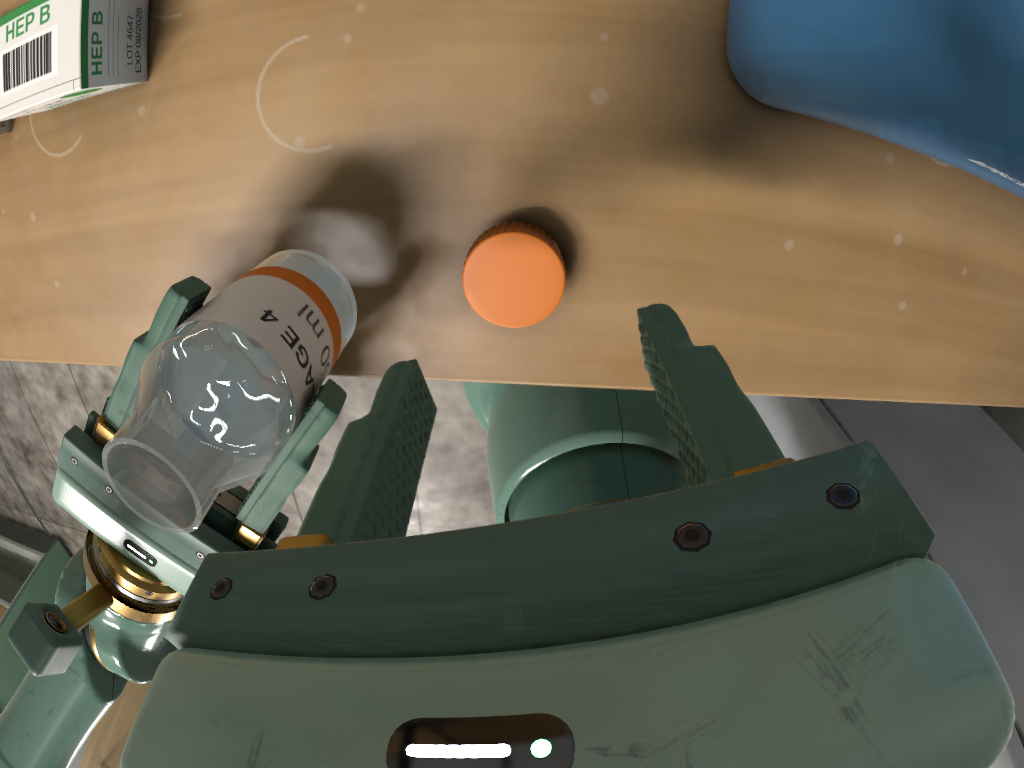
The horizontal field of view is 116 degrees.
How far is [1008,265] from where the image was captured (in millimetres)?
208

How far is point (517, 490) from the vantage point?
0.675 m

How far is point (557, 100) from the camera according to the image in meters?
0.190

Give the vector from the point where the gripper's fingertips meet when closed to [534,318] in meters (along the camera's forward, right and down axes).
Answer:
(0.073, 0.004, -0.022)

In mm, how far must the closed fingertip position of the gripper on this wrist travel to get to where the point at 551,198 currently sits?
97

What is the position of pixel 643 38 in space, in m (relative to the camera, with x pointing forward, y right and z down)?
(0.173, 0.055, -0.145)

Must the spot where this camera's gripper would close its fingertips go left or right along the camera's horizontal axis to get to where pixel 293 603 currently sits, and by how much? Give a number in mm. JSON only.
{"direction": "left", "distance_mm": 37}

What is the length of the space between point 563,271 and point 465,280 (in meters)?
0.043

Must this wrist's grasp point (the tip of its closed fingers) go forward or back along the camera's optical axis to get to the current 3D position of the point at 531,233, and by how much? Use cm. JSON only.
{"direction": "forward", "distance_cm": 5.4}

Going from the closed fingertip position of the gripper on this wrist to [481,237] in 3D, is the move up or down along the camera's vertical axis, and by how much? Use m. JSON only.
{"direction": "up", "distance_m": 0.057}

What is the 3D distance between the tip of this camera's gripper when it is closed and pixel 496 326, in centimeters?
9.8

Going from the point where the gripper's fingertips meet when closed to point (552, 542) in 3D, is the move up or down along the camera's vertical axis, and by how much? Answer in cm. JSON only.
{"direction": "down", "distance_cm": 2.7}

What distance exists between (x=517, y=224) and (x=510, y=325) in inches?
1.80

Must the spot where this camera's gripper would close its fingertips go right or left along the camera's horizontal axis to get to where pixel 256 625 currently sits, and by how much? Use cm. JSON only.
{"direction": "left", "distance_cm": 4.2}

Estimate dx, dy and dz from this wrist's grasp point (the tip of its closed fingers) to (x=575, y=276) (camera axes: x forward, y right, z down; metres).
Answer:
(0.080, 0.024, -0.044)

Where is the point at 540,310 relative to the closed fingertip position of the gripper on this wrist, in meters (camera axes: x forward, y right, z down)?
(0.070, 0.007, -0.026)

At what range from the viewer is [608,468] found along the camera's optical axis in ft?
1.963

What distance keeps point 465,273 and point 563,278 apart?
0.139 feet

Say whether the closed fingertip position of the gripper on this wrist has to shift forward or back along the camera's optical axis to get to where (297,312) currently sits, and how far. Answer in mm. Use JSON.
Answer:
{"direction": "forward", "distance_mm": 28}

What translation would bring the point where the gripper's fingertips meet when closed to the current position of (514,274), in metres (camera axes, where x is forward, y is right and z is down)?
(0.062, -0.005, -0.040)
